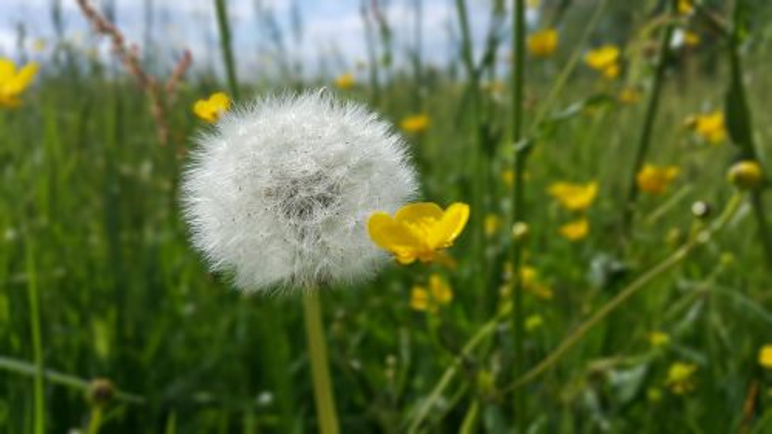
depth of point (422, 249) (cm) = 26.7
the yellow petal at (392, 237) depth (from camera) (cm) = 25.7
the yellow buttercup flower at (417, 230) to the yellow petal at (392, 237) straight line (cm) = 1.0
